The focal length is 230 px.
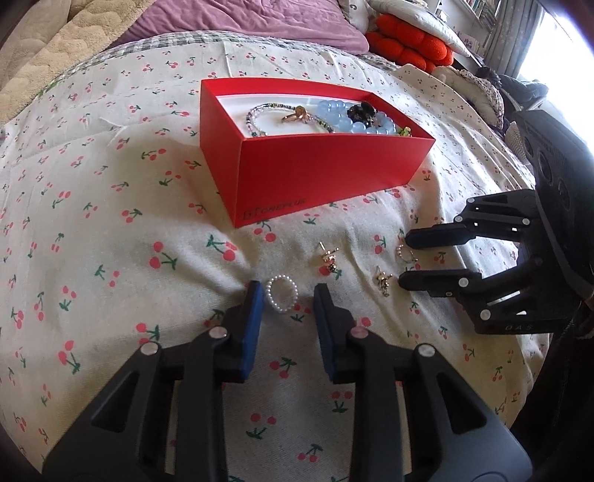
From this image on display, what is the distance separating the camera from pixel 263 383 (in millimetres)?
85

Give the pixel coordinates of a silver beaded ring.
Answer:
(404, 254)

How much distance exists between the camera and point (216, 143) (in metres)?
0.118

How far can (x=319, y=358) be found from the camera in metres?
0.098

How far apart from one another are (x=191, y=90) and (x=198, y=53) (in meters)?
0.116

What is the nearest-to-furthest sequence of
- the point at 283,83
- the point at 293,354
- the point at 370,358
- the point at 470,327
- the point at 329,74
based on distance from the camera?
the point at 370,358, the point at 293,354, the point at 470,327, the point at 283,83, the point at 329,74

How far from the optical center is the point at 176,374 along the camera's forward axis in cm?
6.1

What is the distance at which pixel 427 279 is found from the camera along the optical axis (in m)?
0.126

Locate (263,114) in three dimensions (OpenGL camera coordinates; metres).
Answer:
(-0.016, 0.084, -0.145)

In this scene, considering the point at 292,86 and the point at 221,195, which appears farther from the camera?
the point at 292,86

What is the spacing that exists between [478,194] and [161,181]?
372 mm

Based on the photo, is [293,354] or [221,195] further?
[221,195]

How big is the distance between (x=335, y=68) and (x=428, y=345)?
45.3 cm

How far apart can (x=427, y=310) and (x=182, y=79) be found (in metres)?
0.363

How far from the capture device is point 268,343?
0.098 meters

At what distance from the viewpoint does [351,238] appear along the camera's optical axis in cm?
14.1

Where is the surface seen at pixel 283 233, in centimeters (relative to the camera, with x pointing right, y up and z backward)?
(-0.2, 0.0, -13.1)

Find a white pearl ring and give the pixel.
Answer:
(281,294)

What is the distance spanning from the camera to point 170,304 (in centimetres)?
8.9

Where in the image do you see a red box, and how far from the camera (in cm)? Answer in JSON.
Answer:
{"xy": [319, 174], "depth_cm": 12.6}
